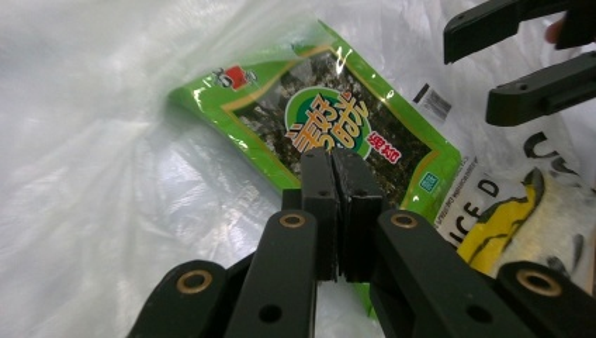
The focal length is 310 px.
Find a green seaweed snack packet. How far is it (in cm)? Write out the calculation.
Position in the image: (301, 97)
Edges: (245, 59), (433, 217)
Span in pixels = sqrt((433 - 245)^2 + (217 - 59)^2) = 246 px
Real span ≈ 13.4 cm
Distance = focal length * real span / span in pixels = 310 * 13.4 / 246 = 16.9 cm
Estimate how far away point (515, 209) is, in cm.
19.6
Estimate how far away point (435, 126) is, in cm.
21.5
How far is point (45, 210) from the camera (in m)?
0.128
